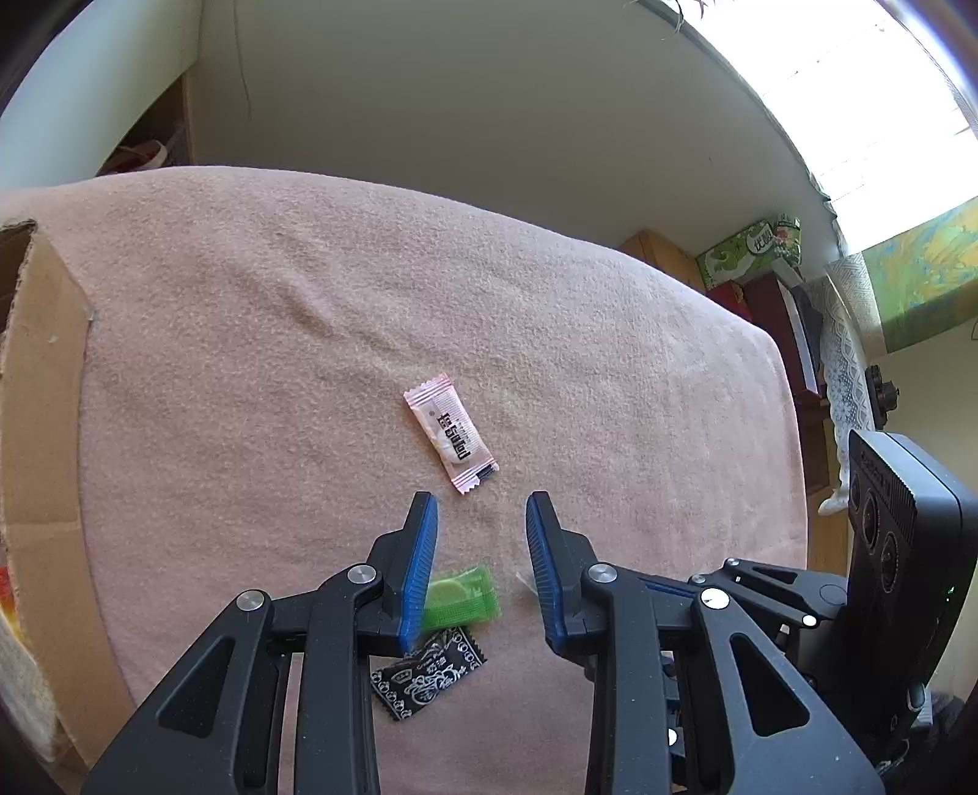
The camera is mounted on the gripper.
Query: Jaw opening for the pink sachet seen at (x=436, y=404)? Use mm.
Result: 19 mm
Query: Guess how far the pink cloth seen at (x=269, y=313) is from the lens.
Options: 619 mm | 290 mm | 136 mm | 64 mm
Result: 136 mm
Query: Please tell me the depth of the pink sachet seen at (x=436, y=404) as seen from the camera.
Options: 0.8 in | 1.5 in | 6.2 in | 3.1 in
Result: 6.2 in
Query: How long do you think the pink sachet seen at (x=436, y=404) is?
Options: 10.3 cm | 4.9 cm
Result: 4.9 cm
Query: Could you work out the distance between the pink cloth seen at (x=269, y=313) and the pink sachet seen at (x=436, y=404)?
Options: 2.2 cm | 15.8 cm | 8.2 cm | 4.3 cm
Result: 8.2 cm
